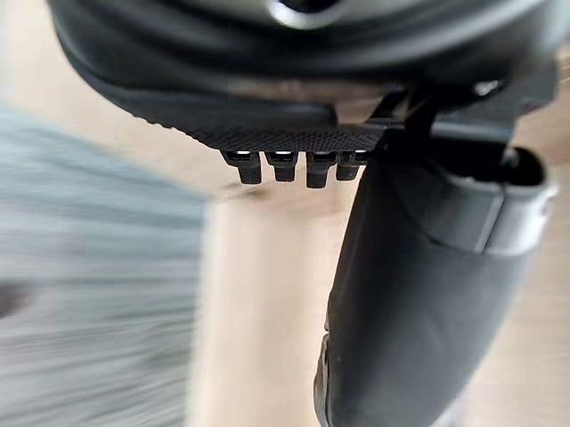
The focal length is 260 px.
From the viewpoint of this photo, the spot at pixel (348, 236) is 6.0 centimetres away.
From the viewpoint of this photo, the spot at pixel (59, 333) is 49.3 centimetres away.
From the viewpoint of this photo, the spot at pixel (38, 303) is 47.6 centimetres away.
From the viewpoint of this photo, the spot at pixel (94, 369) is 52.6 centimetres away.
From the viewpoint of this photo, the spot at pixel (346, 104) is 4.9 centimetres away.
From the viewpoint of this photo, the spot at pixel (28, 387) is 45.0 centimetres away.
